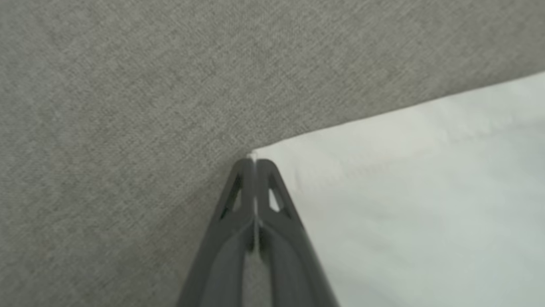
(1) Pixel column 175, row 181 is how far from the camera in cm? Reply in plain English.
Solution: About 10.8cm.
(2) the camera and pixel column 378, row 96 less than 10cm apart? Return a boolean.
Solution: False
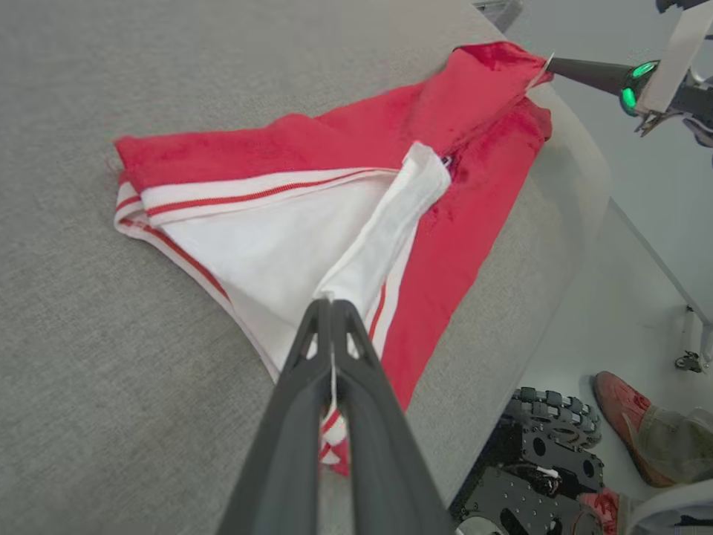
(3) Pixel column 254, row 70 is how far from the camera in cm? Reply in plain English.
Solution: About 25.2cm.
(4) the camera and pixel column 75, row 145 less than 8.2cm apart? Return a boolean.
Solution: False
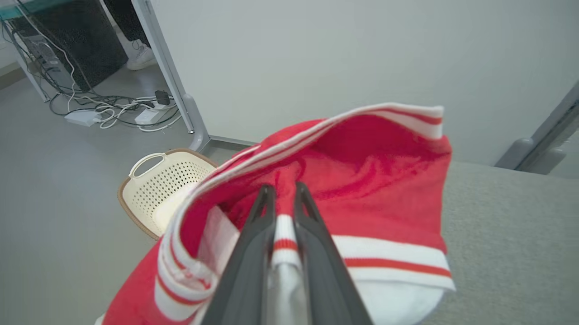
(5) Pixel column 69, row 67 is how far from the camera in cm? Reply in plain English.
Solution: About 110.1cm.
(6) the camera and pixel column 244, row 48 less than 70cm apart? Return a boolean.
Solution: True
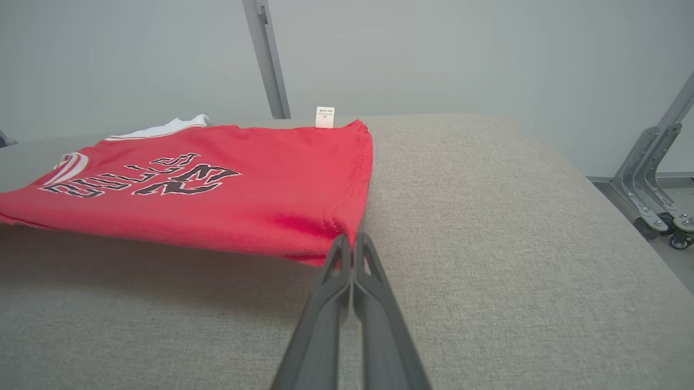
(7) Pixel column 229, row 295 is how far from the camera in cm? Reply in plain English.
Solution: About 19.7cm.
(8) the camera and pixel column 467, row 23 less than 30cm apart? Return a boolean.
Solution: False
